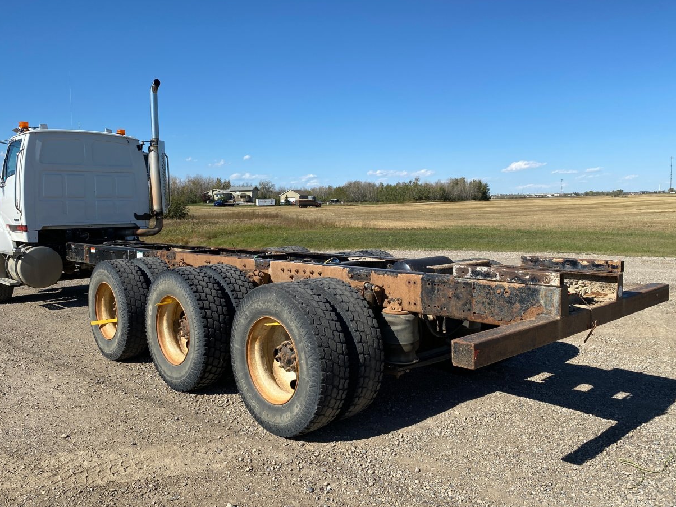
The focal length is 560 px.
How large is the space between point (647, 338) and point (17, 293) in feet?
33.0

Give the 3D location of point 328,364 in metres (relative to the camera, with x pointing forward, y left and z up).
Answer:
(3.43, 0.06, -0.69)

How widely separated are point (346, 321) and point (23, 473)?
2163mm

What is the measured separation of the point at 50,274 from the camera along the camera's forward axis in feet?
25.4

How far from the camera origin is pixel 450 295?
3.51m

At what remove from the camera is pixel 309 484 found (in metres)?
3.19

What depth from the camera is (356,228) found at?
33.4 m

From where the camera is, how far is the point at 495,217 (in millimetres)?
51662

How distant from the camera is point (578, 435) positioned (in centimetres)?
385

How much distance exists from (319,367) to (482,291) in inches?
42.9

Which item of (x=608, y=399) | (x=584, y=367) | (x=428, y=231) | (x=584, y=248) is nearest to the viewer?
(x=608, y=399)

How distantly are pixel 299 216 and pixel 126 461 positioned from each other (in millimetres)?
46788

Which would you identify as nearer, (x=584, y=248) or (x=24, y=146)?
(x=24, y=146)

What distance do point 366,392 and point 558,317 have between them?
128 centimetres

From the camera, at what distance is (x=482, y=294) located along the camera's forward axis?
11.0ft

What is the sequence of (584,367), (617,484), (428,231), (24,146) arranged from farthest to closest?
(428,231) → (24,146) → (584,367) → (617,484)

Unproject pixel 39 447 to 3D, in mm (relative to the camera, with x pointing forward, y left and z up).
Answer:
(3651, 1985, -1294)

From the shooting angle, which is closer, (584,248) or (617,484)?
(617,484)

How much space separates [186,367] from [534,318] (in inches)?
108

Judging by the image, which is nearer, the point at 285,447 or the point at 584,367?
the point at 285,447

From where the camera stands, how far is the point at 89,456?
352 centimetres

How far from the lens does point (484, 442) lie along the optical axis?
148 inches

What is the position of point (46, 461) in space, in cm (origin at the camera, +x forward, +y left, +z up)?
(346, 183, -131)
